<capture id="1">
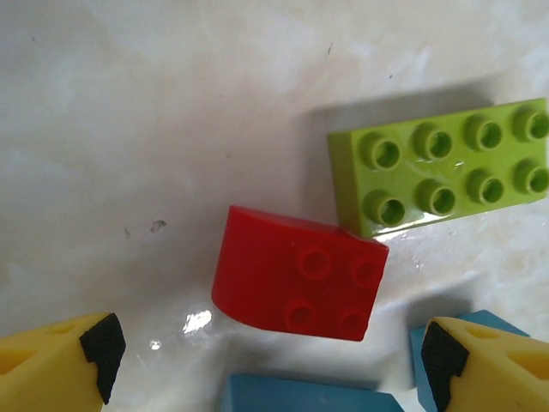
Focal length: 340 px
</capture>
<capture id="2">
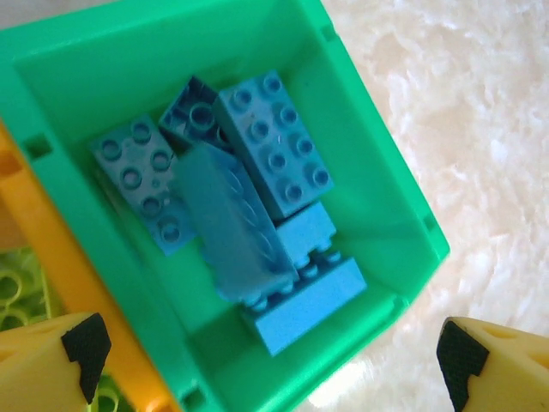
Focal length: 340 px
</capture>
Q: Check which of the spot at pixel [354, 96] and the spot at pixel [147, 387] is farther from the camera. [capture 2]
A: spot at pixel [354, 96]
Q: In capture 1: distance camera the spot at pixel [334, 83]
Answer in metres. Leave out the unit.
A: 0.108
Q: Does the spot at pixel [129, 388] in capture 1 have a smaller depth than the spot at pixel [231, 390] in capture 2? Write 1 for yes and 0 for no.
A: 1
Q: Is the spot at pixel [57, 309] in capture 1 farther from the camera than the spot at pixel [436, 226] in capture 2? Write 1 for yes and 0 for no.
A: 0
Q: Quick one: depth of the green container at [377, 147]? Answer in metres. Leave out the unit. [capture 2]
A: 0.139
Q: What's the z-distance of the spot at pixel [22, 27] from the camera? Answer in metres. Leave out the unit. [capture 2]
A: 0.099
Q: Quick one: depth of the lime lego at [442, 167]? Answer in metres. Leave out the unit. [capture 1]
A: 0.099
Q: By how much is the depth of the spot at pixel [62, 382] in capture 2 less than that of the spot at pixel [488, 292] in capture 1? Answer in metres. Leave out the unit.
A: 0.057
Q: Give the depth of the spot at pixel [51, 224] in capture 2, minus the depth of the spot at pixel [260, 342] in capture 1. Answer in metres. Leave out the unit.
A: -0.022
